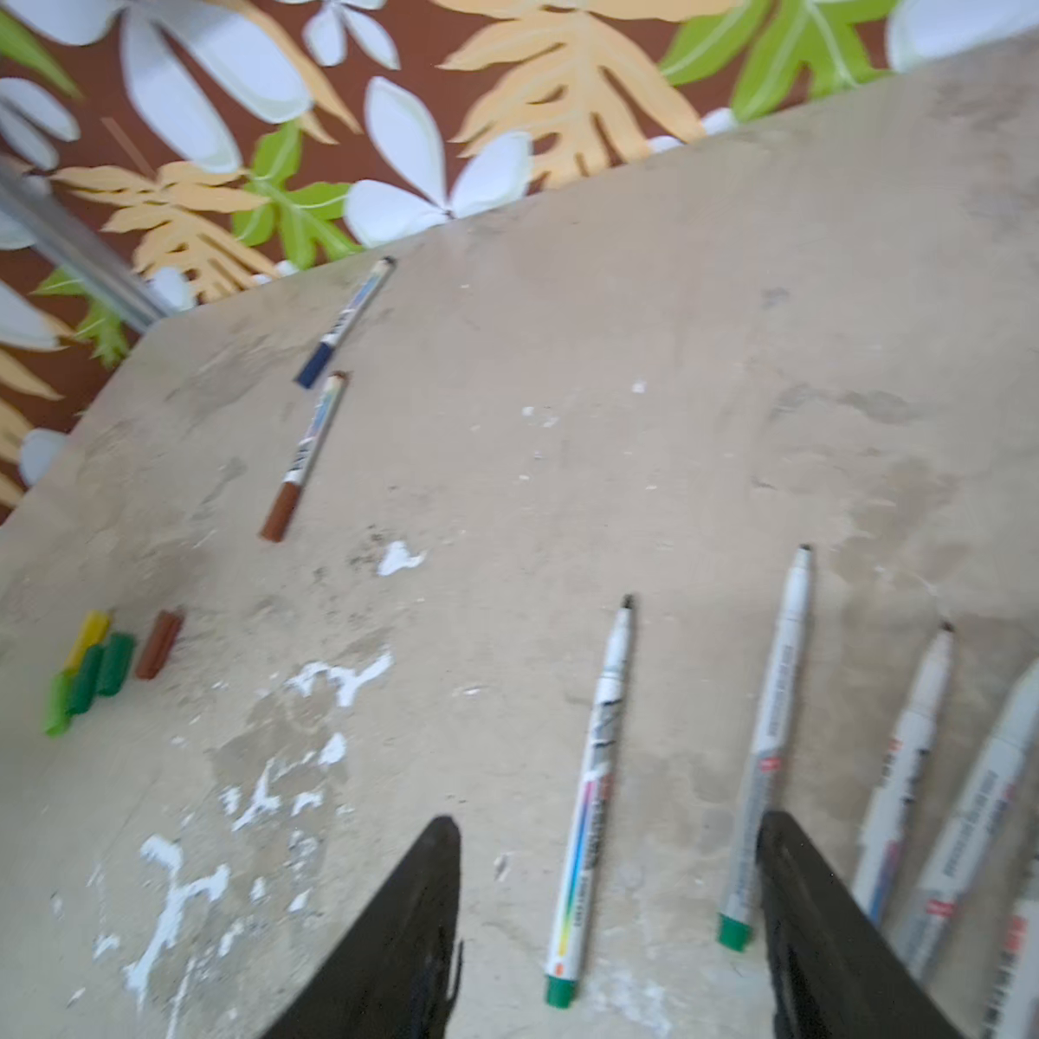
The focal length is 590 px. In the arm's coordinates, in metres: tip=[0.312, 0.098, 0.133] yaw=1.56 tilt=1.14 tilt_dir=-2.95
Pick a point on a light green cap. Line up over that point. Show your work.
Light green cap: at (734, 932)
Where the gripper would land: (751, 910)
Offset right in the image ≈ -0.004 m
Offset up in the image ≈ -0.005 m
Image right, in the arm's axes = (cos(yaw), sin(yaw)) = (cos(1.56), sin(1.56)) = (0.011, 1.000)
Image up, in the arm's axes = (-sin(yaw), cos(yaw)) = (-1.000, 0.011)
Move = offset right * image right + offset up * image up = -0.004 * (0.011, 1.000) + (-0.005) * (-1.000, 0.011) = (0.005, -0.004) m
Target = tip + move = (0.312, 0.098) + (0.005, -0.004) = (0.317, 0.094) m
Length of the move = sqrt(0.005^2 + (-0.004)^2) = 0.006 m
Lined up before the move (within 0.02 m)? 0.006 < 0.02, so yes
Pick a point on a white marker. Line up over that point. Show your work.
White marker: at (791, 615)
Where the gripper would land: (751, 910)
Offset right in the image ≈ 0.031 m
Offset up in the image ≈ 0.085 m
Image right, in the arm's axes = (cos(yaw), sin(yaw)) = (cos(1.56), sin(1.56)) = (0.011, 1.000)
Image up, in the arm's axes = (-sin(yaw), cos(yaw)) = (-1.000, 0.011)
Move = offset right * image right + offset up * image up = 0.031 * (0.011, 1.000) + 0.085 * (-1.000, 0.011) = (-0.085, 0.032) m
Target = tip + move = (0.312, 0.098) + (-0.085, 0.032) = (0.227, 0.130) m
Length of the move = sqrt((-0.085)^2 + 0.032^2) = 0.091 m
Lined up before the move (within 0.02 m)? 0.091 >= 0.02, so no
